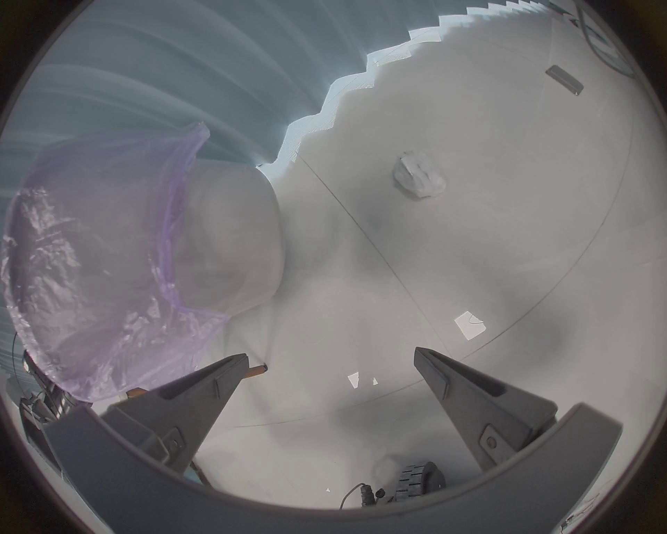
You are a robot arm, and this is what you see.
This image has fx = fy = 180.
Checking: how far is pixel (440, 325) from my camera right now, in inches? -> 11.1 in
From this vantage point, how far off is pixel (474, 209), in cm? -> 27.4 cm
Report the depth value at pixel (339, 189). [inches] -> 17.3 in
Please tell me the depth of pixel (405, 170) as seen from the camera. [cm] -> 26.8 cm
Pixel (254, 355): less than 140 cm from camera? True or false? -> true
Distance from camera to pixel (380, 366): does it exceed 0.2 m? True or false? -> true
